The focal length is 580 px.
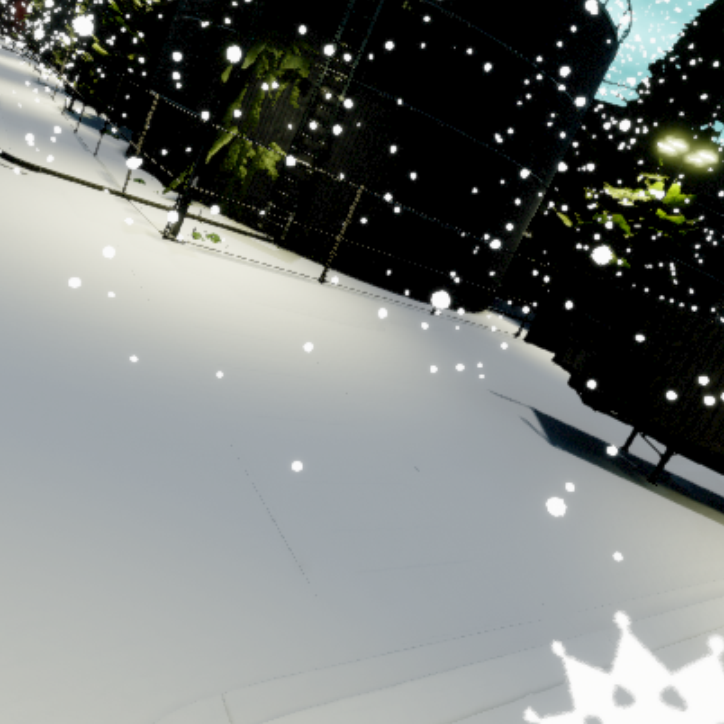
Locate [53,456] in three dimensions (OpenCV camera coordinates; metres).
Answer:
(-2.98, 0.88, 5.62)

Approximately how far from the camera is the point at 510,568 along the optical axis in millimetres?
7613

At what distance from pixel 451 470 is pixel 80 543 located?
587cm

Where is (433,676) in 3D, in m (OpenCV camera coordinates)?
(0.55, 2.44, 4.98)

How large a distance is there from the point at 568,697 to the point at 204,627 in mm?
3233

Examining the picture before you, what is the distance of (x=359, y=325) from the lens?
15.0 metres

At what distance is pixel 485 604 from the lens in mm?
6705

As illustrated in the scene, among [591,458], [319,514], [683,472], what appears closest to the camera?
[319,514]

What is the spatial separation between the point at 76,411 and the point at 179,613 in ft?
9.15

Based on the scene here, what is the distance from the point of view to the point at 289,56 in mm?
17713

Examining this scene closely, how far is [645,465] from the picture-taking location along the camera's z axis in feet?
48.5

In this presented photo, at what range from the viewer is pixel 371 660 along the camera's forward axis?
203 inches

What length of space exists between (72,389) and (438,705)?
4.98m

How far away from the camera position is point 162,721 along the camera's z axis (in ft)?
12.9

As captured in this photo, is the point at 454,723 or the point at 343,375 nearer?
the point at 454,723

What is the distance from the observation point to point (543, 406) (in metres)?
15.7

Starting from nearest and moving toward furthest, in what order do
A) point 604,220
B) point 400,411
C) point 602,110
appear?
point 400,411 < point 604,220 < point 602,110

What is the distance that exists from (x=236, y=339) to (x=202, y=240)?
601 centimetres

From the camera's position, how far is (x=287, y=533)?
6.20m

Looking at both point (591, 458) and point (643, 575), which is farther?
point (591, 458)

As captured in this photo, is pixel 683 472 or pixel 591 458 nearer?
pixel 591 458

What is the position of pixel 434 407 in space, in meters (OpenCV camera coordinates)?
(1.44, 0.84, 11.81)

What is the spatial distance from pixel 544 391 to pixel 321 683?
45.8 ft
